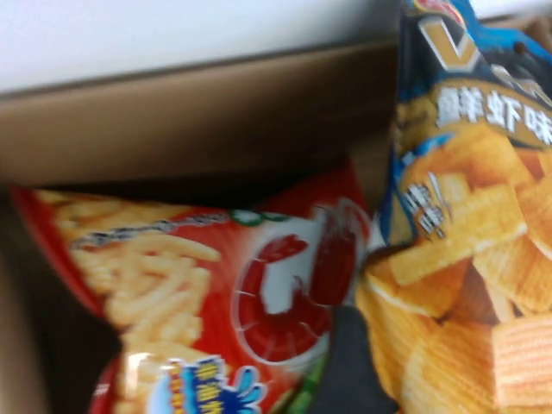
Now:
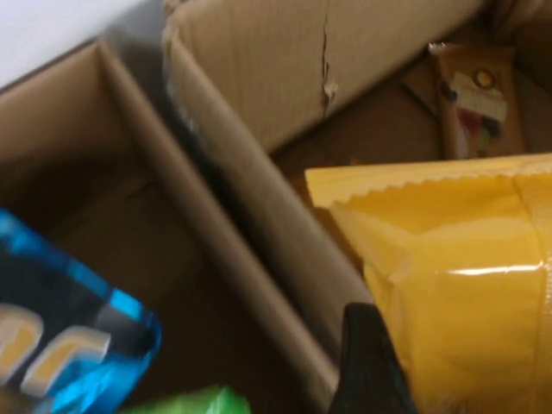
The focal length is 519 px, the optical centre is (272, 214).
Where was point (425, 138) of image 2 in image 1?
out of view
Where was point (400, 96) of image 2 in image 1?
out of view
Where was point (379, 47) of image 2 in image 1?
out of view
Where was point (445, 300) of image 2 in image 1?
out of view
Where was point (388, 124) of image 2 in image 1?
out of view
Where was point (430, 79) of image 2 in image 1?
out of view
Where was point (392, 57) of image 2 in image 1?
out of view
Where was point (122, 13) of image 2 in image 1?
out of view
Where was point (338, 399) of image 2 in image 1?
on the gripper
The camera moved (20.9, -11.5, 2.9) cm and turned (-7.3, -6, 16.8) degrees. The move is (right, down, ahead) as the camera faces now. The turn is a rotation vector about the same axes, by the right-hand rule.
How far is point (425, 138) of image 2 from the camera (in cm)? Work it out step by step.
In image 1: out of view, so can't triangulate
Depth ≈ 38.2 cm
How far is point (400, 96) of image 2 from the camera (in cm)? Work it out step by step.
In image 1: out of view, so can't triangulate
Depth ≈ 39.4 cm
